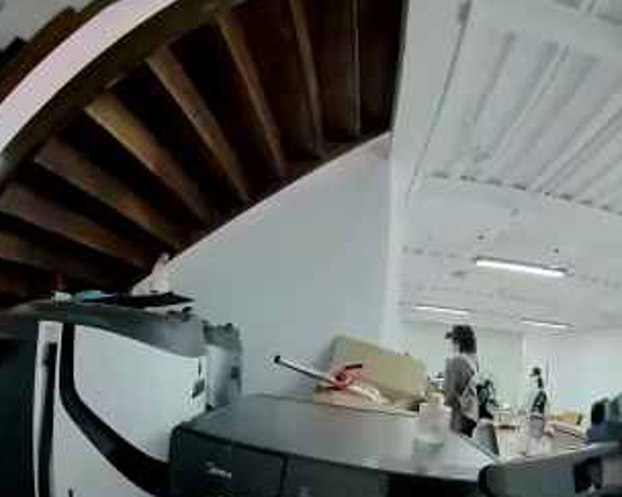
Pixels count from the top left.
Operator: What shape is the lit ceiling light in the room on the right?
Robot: It is a long, thin, straight strip.
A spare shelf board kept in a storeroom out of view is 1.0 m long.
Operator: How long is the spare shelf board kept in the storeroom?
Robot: 1.0 m
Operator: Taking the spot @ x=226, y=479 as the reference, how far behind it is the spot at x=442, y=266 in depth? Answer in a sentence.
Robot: Along the viewing axis, the spot at x=442, y=266 lies beyond the spot @ x=226, y=479 by 4.32 m.
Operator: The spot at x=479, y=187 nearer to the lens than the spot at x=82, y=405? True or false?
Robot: false
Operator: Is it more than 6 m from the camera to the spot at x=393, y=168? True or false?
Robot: false
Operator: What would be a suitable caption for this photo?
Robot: Household machines sit beneath a dark wooden staircase while people stand in a bright white room beyond.
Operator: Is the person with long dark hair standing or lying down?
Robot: Standing up
